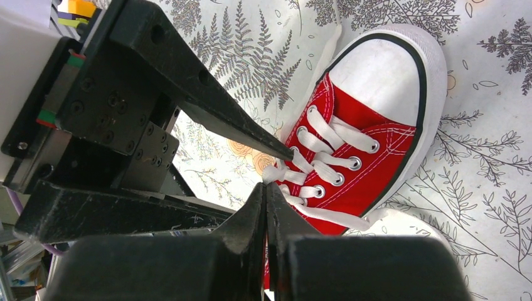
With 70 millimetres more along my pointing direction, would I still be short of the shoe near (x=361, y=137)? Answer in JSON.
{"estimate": false}
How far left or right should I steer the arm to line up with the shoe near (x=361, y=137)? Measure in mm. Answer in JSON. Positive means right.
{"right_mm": 60}
